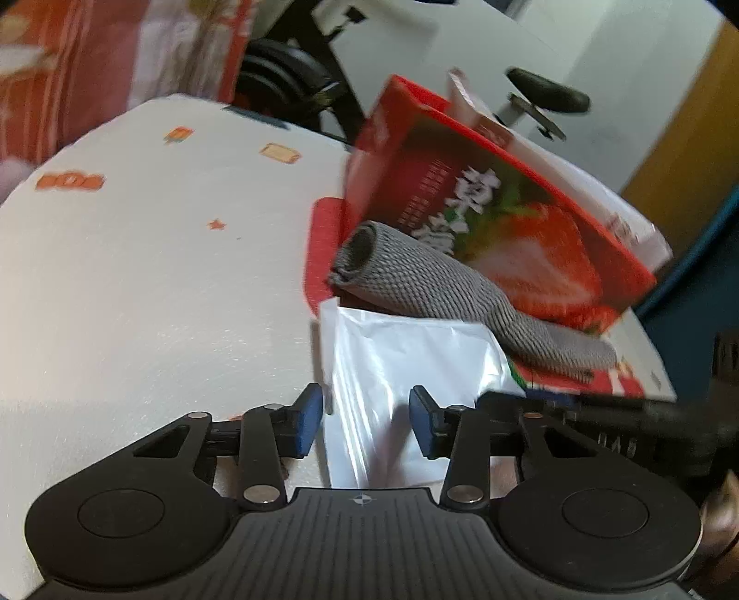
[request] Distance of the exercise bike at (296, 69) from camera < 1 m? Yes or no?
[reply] Yes.
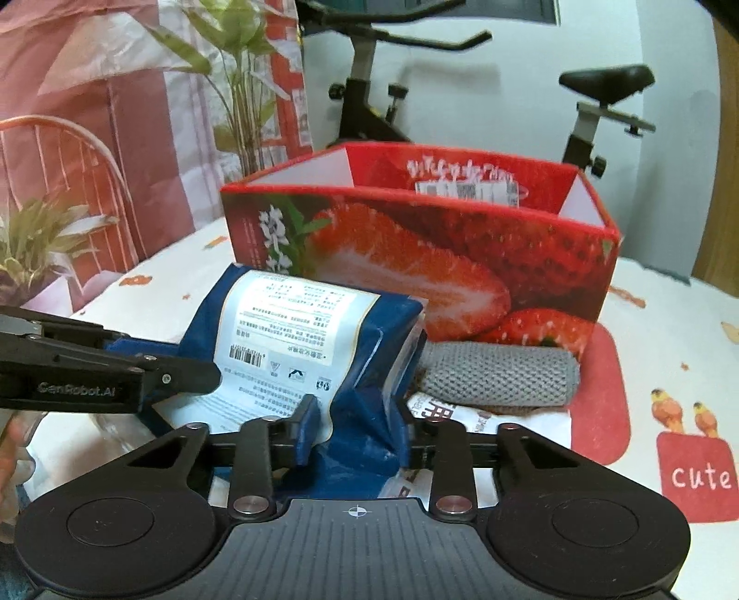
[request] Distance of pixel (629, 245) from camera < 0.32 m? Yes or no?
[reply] No.
